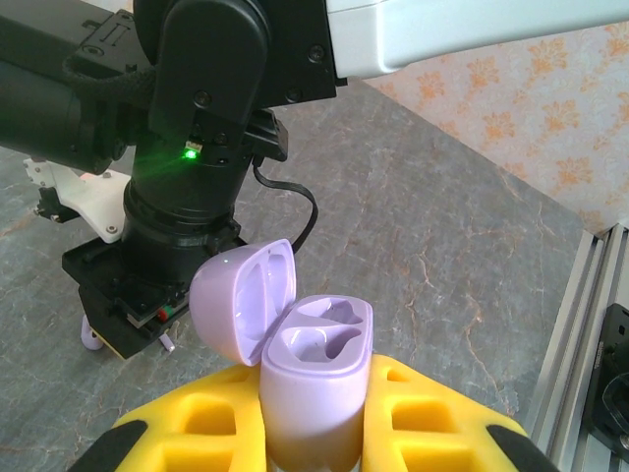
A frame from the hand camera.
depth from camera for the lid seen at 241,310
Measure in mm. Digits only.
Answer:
73
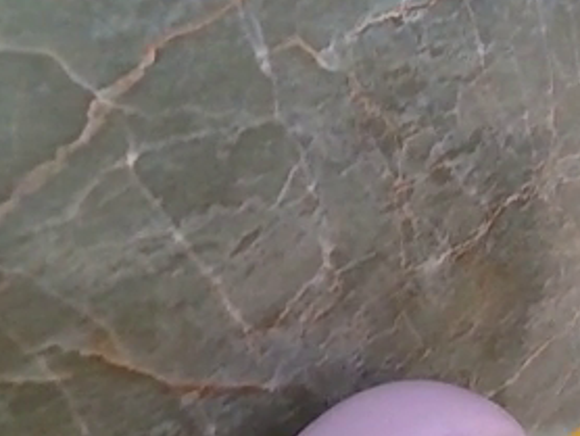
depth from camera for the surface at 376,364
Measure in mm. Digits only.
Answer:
100
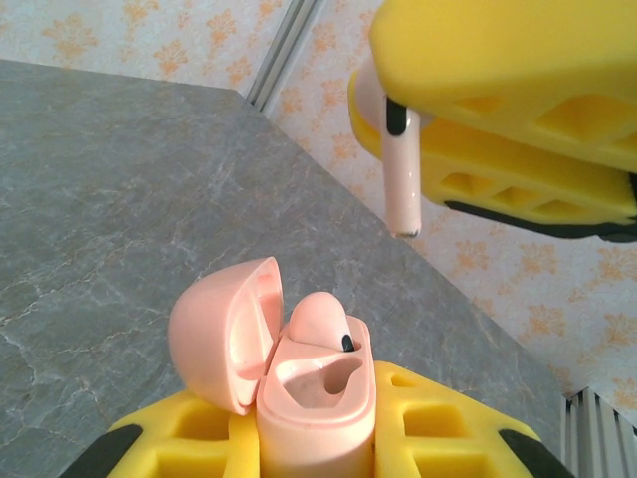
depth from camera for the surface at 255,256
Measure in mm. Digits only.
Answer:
394
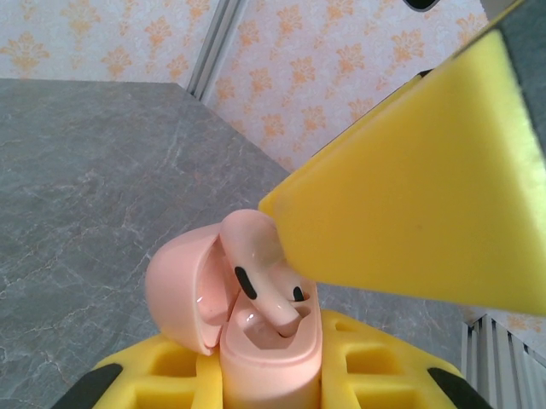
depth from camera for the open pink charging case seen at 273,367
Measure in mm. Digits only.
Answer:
57
